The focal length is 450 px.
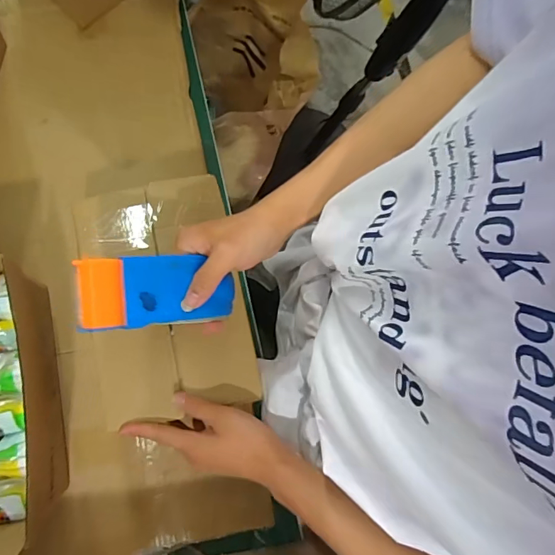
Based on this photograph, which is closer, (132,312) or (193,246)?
(132,312)

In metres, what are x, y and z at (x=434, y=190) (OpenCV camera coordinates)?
(0.085, -0.051, 0.287)

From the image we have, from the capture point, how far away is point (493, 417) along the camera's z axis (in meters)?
0.230

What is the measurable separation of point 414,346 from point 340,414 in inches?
4.66

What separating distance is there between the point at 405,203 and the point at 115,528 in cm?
51.2

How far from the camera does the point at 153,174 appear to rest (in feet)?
2.097

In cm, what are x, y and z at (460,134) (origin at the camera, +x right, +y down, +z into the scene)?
(9.5, -7.9, 27.7)

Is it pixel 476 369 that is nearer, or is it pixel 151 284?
pixel 476 369

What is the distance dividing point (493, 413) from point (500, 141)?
13.0cm

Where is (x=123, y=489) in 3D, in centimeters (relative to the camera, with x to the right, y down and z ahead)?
(-19.8, 26.9, 55.0)

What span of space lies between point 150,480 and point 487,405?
0.465 meters

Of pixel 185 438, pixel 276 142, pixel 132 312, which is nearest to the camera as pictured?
pixel 132 312

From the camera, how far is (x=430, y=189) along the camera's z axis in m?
0.290

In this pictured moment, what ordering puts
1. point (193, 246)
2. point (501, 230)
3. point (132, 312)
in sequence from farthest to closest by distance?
1. point (193, 246)
2. point (132, 312)
3. point (501, 230)

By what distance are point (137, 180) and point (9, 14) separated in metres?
0.321

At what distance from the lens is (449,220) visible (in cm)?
25.9

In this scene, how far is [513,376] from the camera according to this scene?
0.230 m

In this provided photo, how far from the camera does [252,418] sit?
459 millimetres

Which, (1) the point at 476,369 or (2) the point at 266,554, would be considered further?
(2) the point at 266,554

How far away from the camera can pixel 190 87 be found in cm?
66.9

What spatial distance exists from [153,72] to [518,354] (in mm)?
617

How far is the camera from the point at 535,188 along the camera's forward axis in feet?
0.736

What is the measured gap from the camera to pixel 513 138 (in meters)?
0.246
